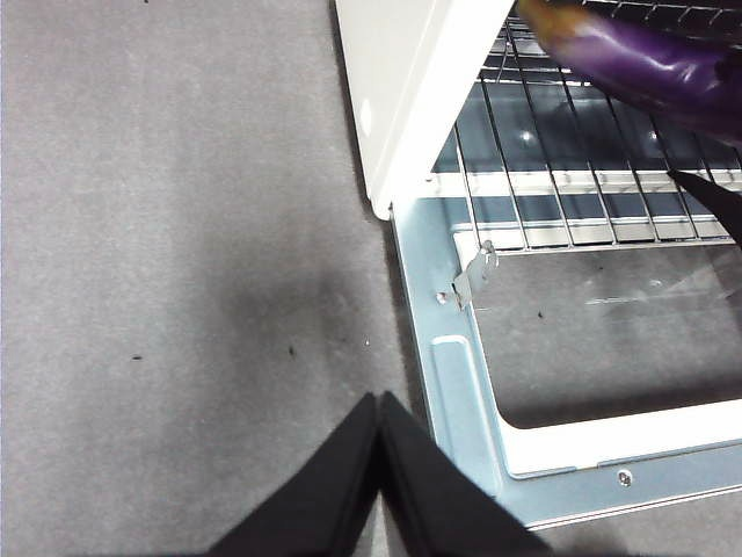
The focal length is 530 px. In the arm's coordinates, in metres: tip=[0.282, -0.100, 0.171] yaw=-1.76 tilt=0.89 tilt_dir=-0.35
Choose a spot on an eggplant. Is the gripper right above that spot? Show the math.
Eggplant: pixel (649, 64)
Spot straight below the gripper: (324, 494)
Offset right in the image ≈ 0.125 m
Offset up in the image ≈ 0.163 m
Image right, in the arm's axes = (cos(yaw), sin(yaw)) = (cos(-1.76), sin(-1.76)) = (-0.188, -0.982)
Image up, in the arm's axes = (-sin(yaw), cos(yaw)) = (0.982, -0.188)
Move = offset right × image right + offset up × image up = 0.125 × (-0.188, -0.982) + 0.163 × (0.982, -0.188) = (0.137, -0.153) m
Goal = tip + move = (0.282, -0.100) + (0.137, -0.153) = (0.419, -0.253) m
Length of the move = √(0.137² + (-0.153)²) = 0.205 m
Lined up (within 0.02 m)? 0.205 ≥ 0.02, so no
